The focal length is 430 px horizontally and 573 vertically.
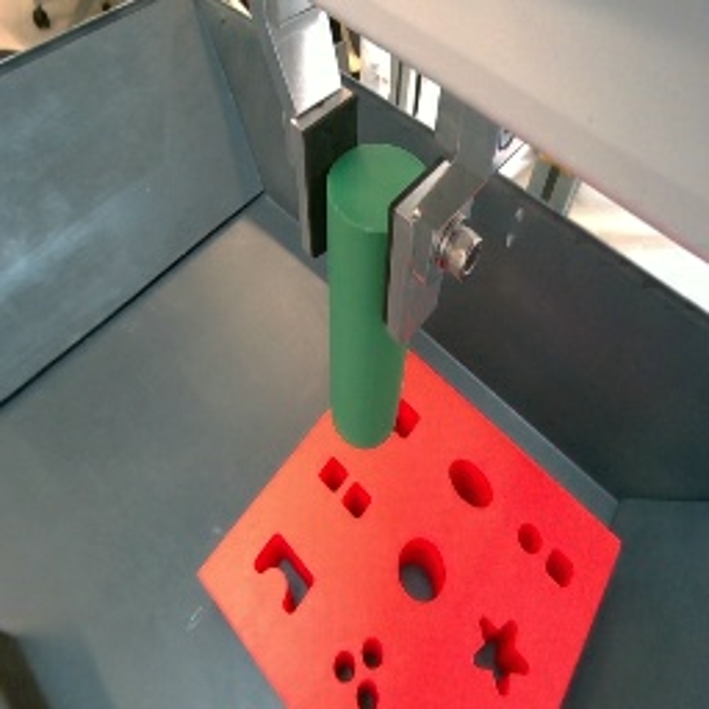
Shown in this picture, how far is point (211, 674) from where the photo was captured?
0.33 m

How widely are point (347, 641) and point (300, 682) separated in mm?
37

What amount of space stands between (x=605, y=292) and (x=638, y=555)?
0.17 metres

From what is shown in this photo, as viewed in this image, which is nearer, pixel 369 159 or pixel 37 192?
pixel 369 159

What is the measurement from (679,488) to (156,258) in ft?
1.79

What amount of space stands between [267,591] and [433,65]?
0.968 feet

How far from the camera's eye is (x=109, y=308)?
0.48 meters

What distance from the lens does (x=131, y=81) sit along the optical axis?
49.5 centimetres

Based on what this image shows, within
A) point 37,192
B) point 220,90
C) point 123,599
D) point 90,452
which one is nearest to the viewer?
point 123,599

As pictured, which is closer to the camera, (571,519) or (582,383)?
(571,519)

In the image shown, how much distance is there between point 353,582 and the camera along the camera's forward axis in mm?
314

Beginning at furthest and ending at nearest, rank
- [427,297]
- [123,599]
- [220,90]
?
[220,90]
[123,599]
[427,297]

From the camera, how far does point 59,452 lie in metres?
0.41

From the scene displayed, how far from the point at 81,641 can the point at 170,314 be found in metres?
0.25

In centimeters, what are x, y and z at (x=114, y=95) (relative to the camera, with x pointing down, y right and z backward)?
(-22.1, -26.3, -48.6)

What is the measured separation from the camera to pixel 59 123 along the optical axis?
45.9 cm

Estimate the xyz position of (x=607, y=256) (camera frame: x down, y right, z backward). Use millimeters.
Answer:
(-52, 184, -301)

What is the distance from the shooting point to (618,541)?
1.088ft

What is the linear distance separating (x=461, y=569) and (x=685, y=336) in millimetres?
196

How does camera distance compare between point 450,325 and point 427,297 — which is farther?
point 450,325

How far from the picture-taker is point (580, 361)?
1.170ft

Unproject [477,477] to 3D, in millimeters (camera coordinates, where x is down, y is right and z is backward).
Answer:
(78, 111, -364)

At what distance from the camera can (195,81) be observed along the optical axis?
0.53 m
